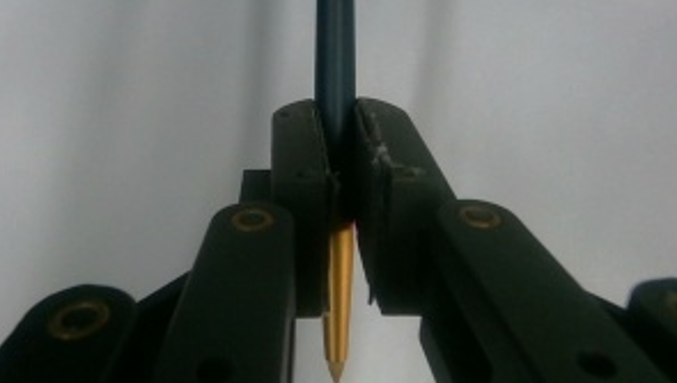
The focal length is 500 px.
depth to the surface at (122,340): 0.054 m
straight-line distance the surface at (127,225) to the surface at (122,340): 0.109 m
the surface at (460,368) vs the surface at (30,113) nearer: the surface at (460,368)
the surface at (125,173) observed depth: 0.154 m
the surface at (214,246)/the surface at (127,225) closer to camera: the surface at (214,246)
the surface at (42,3) camera range: 0.150 m
distance the surface at (214,246) to the surface at (460,368): 0.037 m
